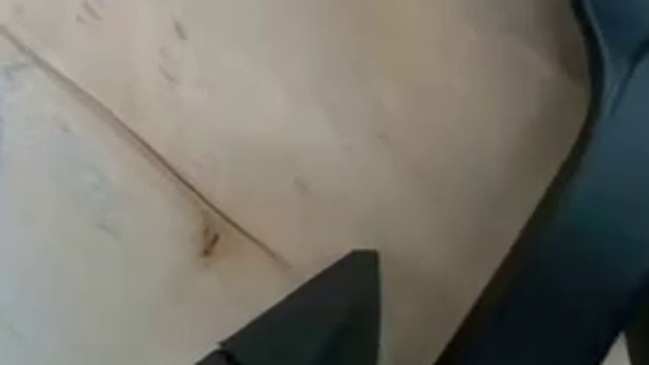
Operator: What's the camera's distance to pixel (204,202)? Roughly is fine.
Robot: 11 cm, roughly.
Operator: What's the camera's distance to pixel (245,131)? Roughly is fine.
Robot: 11 cm, roughly.
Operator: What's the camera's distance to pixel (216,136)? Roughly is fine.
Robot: 11 cm, roughly.
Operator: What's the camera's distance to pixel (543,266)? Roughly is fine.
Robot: 9 cm, roughly.
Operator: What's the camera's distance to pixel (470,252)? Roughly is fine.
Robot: 11 cm, roughly.
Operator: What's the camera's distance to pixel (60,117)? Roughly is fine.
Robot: 11 cm, roughly.
